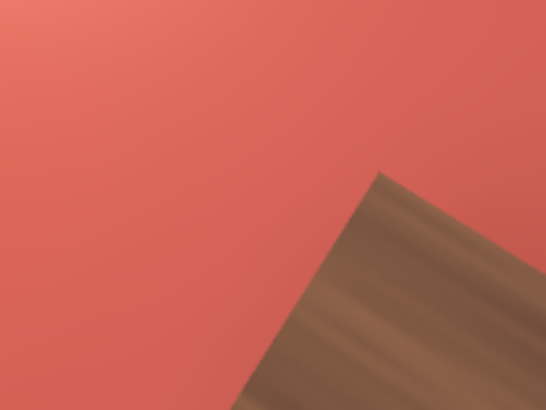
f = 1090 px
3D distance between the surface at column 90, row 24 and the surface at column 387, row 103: 68 mm
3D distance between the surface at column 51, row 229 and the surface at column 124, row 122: 27 mm
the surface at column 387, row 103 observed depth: 218 mm
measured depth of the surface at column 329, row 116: 221 mm
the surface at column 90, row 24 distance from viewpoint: 240 mm
